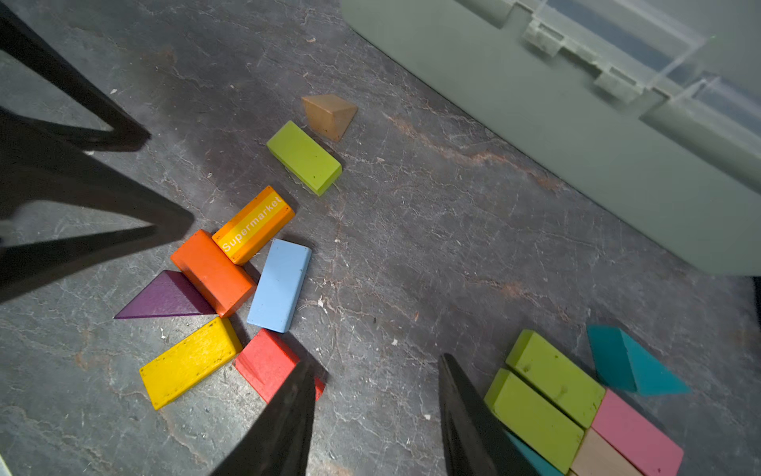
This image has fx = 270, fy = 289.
Please report the distance between the fingertips and the tan bar at column 600, row 456.
(A) 5.8cm
(B) 19.6cm
(C) 3.2cm
(D) 10.7cm
B
how far is the pink bar at column 637, row 432 away from the gripper tips
(A) 21.7cm
(B) 104.3cm
(C) 47.6cm
A
